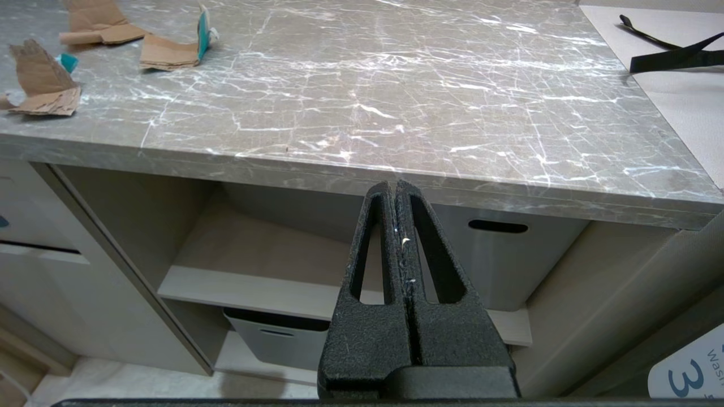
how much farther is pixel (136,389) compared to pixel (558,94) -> Approximately 56.6 centimetres.
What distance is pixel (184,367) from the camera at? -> Approximately 100.2 centimetres.
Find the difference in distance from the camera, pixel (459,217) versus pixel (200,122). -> Approximately 11.7 centimetres.
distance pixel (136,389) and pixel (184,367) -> Approximately 15.6 centimetres.
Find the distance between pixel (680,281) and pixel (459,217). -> Approximately 25.7 centimetres.
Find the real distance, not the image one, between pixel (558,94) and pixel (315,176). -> Approximately 31.4 centimetres.
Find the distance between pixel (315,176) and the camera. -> Approximately 35.9 centimetres.
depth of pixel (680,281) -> Approximately 41.2 centimetres.
